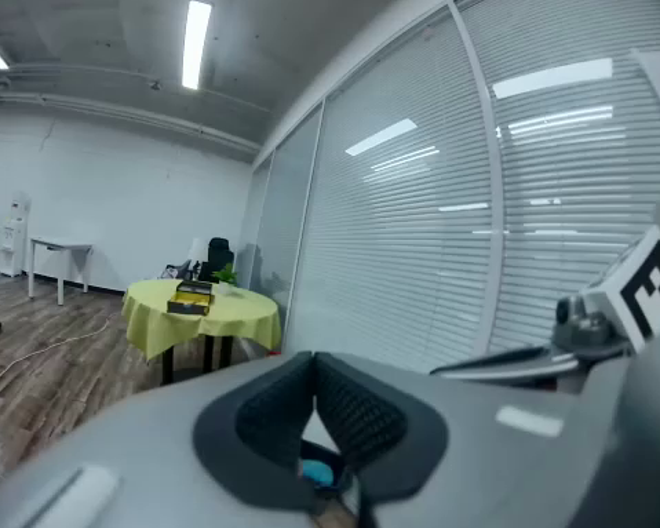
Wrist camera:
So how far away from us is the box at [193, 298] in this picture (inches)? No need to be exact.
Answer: roughly 41 in
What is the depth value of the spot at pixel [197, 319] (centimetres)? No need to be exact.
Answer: roughly 84 cm
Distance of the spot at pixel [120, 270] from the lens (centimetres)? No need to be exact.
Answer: roughly 231 cm
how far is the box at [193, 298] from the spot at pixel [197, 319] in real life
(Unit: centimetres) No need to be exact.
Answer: roughly 28 cm
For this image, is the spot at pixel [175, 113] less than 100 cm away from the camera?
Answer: no
